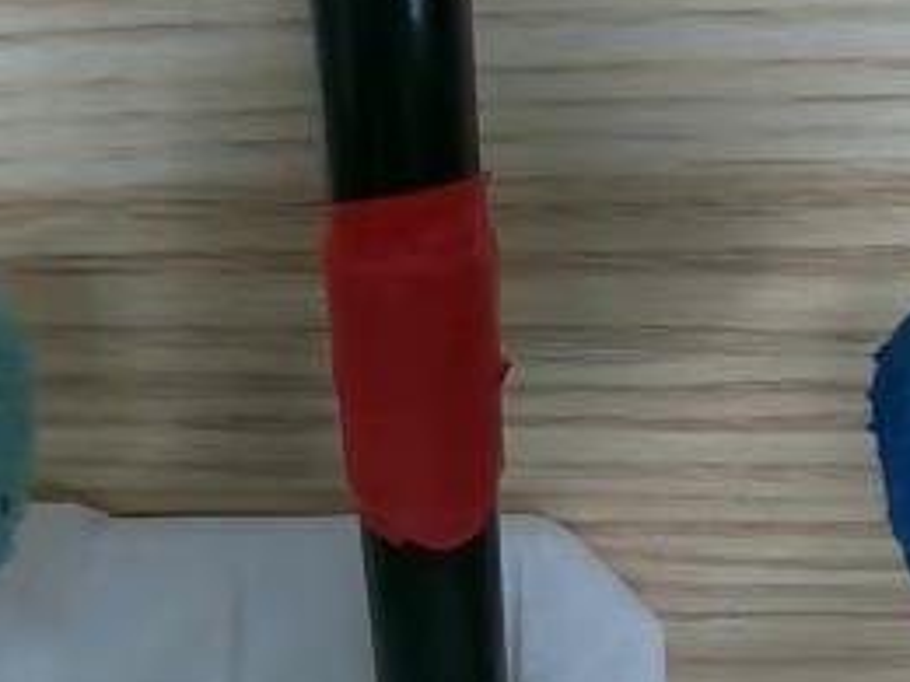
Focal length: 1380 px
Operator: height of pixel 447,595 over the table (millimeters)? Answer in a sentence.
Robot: Its height is 32 mm.
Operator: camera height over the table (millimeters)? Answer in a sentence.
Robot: The camera is at 123 mm.
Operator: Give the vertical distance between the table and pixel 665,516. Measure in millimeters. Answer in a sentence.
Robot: Its height is 0 mm.
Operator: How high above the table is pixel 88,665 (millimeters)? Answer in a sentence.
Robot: It's 17 mm up.
